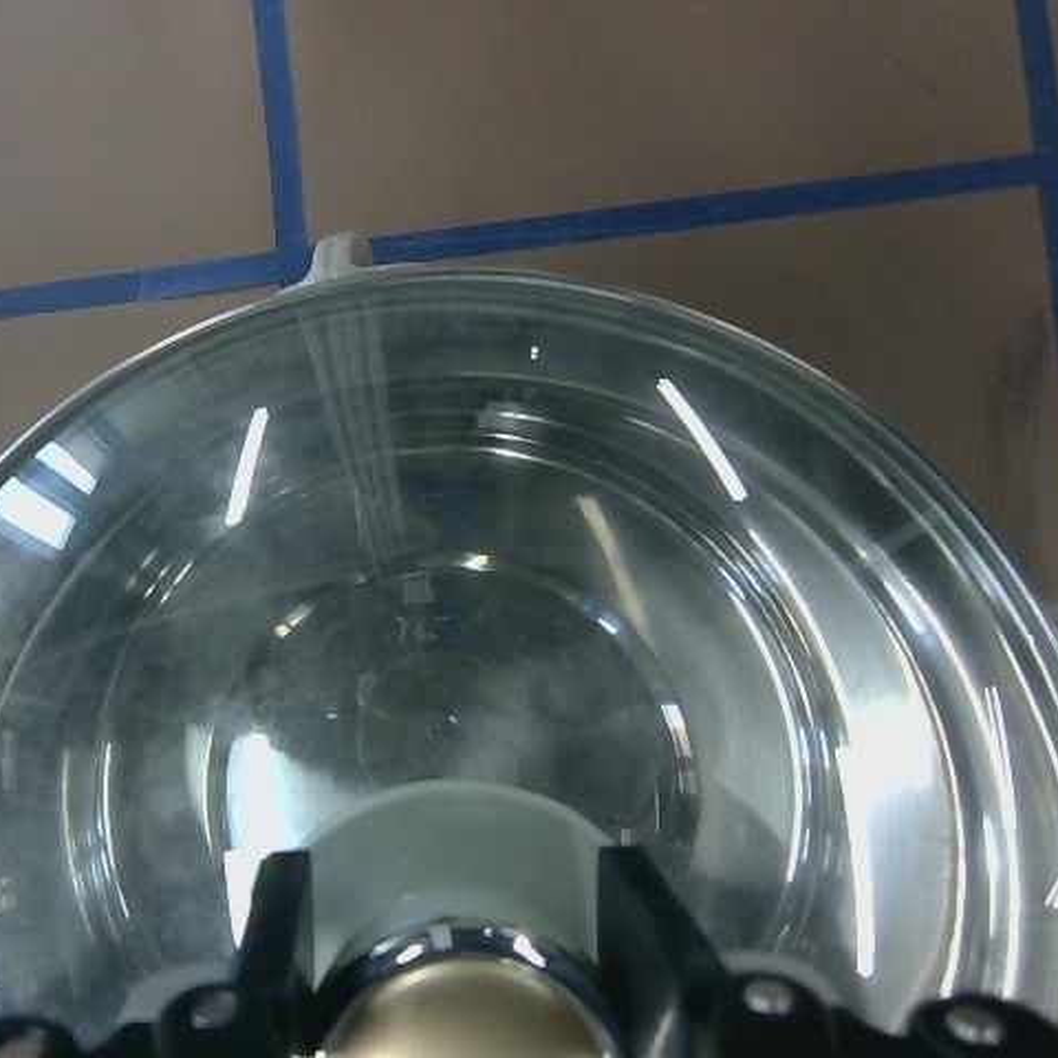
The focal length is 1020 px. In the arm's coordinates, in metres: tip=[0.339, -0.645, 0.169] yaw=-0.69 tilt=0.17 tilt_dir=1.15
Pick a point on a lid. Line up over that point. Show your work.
Lid: pixel (536, 534)
Where the gripper would land: (454, 904)
Offset right in the image ≈ 0.026 m
Offset up in the image ≈ 0.064 m
Image right, in the arm's axes = (cos(yaw), sin(yaw)) = (cos(-0.69), sin(-0.69)) = (0.771, -0.637)
Image up, in the arm's axes = (-sin(yaw), cos(yaw)) = (0.637, 0.771)
Move = offset right * image right + offset up * image up = 0.026 * (0.771, -0.637) + 0.064 * (0.637, 0.771) = (0.061, 0.033) m
Goal = tip + move = (0.339, -0.645) + (0.061, 0.033) = (0.400, -0.612) m
Distance to move = sqrt(0.061^2 + 0.033^2) = 0.069 m
Lined up to begin with (within 0.02 m)? 0.069 >= 0.02, so no
